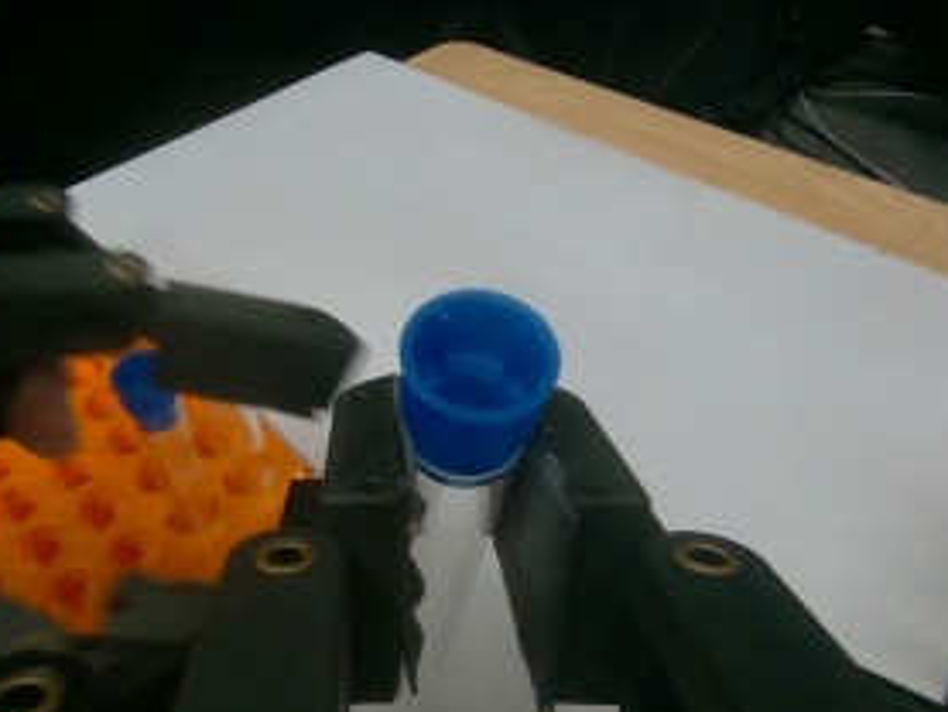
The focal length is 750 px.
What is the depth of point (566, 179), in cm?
44.4
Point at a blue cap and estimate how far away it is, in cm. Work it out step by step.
Location: (480, 385)
Edge pixels: (469, 487), (485, 293)
Size in pixels = √((485 - 469)² + (487 - 293)²) = 195 px
Physical size ≈ 2.3 cm
Distance = focal length · physical size / size in pixels = 750 · 2.3 / 195 = 8.8 cm
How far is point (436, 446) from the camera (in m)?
0.08
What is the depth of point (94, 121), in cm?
85.9
